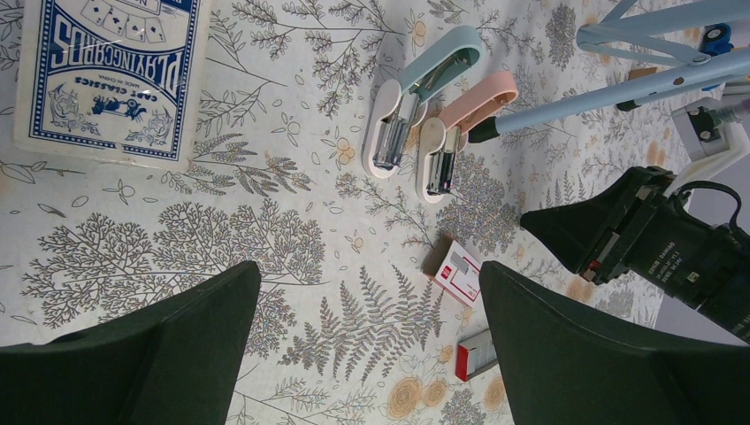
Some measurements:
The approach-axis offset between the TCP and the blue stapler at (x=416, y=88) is 14.9 cm.
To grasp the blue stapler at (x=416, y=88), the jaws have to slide right.
